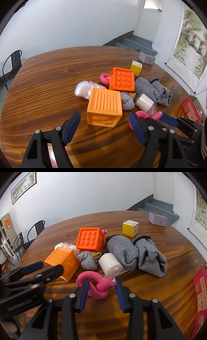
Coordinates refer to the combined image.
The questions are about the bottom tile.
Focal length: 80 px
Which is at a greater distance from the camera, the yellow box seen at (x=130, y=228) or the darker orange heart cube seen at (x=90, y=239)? the yellow box
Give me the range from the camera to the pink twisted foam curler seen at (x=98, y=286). about 4.8 in
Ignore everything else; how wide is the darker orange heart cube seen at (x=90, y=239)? about 2.5 in
